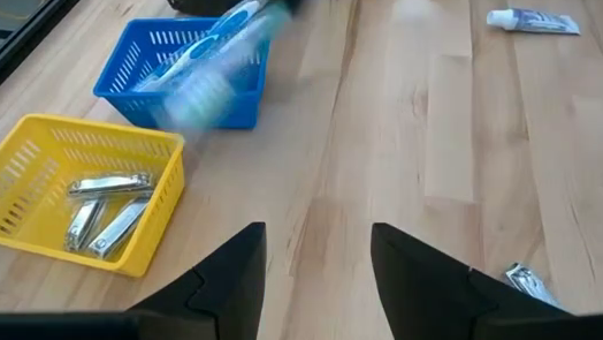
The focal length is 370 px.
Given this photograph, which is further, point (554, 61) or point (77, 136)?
point (554, 61)

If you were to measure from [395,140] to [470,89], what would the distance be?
10.9 cm

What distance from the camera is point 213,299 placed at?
0.206 feet

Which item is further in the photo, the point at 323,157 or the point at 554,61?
the point at 554,61

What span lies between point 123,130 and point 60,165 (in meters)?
0.096

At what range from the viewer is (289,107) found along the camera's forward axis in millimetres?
385

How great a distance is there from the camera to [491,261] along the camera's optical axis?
0.945 ft

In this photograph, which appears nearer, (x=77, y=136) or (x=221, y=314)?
(x=221, y=314)

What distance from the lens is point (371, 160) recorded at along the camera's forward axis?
344mm

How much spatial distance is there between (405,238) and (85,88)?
43.5cm

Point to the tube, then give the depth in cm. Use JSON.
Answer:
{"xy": [534, 20], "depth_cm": 43.3}

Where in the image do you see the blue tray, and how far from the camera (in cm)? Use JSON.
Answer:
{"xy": [129, 76], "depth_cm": 37.5}

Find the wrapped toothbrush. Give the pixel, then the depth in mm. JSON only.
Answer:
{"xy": [210, 52], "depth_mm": 357}

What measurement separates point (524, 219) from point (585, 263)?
0.050 metres

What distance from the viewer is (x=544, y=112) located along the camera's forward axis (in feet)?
1.224

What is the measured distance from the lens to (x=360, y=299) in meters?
0.273

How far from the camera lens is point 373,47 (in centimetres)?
43.6

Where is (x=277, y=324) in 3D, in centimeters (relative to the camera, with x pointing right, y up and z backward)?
(-1.7, -11.1, -26.4)

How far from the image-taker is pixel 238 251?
0.085 meters

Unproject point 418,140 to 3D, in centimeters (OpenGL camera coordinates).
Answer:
(11.0, 2.8, -35.6)
